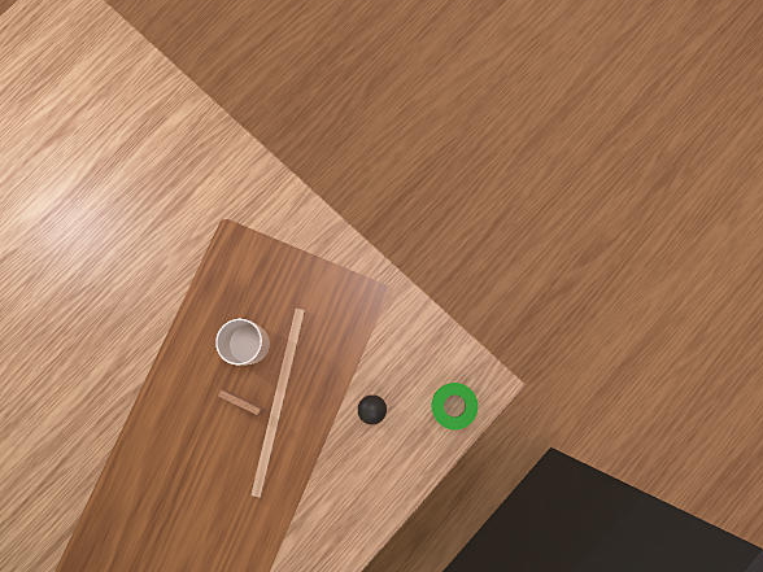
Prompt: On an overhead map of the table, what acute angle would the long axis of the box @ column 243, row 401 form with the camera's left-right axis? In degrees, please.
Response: around 25°

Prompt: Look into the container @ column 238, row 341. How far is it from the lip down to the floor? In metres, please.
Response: around 0.06 meters

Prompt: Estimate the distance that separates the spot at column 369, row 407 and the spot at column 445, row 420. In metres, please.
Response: around 0.11 meters

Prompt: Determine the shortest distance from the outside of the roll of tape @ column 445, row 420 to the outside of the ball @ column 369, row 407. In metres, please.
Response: around 0.06 meters

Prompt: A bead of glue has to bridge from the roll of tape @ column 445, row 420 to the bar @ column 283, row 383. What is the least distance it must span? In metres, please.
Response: around 0.21 meters

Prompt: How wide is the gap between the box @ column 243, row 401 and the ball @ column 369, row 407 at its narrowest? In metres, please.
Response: around 0.14 meters

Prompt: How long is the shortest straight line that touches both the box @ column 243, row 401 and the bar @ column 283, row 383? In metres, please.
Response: around 0.01 meters

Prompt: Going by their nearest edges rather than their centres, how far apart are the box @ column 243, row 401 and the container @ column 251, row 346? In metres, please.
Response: around 0.04 meters

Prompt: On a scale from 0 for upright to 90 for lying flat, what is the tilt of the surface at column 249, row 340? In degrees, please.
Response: around 90°

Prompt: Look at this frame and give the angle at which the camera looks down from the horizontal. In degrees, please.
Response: around 82°

